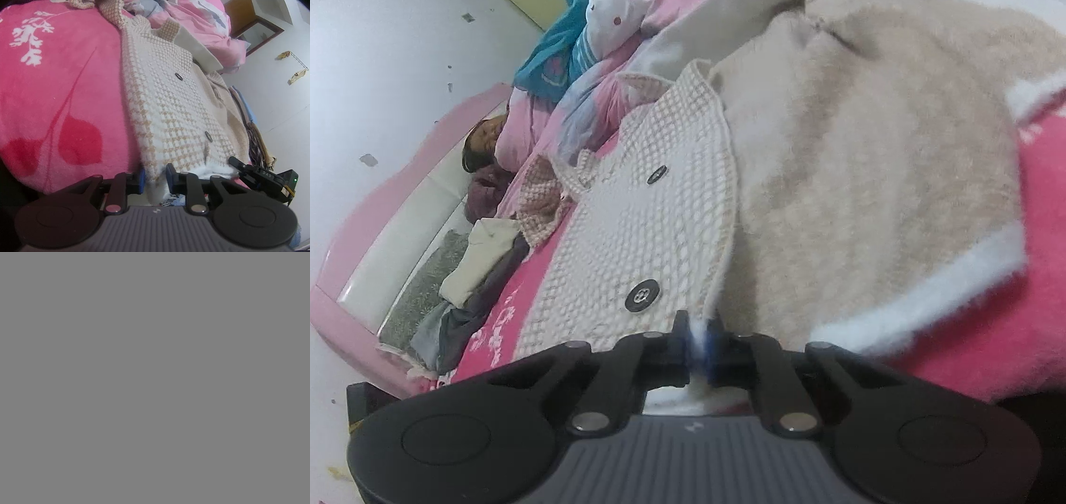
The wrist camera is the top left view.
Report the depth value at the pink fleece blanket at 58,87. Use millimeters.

124 millimeters.

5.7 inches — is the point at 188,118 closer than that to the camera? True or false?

False.

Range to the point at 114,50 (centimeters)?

23.6 centimeters.

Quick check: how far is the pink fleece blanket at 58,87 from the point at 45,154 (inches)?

2.9 inches.

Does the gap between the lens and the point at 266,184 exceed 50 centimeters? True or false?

False.

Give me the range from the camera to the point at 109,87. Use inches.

7.3 inches.

